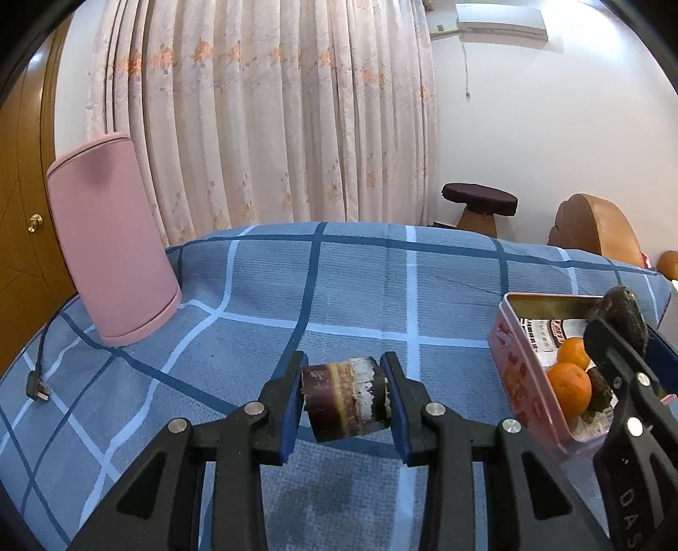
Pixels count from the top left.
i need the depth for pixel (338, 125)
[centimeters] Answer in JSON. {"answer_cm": 117.3}
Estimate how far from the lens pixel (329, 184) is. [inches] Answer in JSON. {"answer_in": 48.4}
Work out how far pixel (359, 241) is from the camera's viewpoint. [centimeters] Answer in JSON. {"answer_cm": 28.1}
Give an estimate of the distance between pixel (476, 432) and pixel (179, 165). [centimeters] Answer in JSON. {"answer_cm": 97.7}
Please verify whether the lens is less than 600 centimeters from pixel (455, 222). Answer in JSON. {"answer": true}
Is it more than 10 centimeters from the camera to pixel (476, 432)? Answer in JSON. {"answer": false}
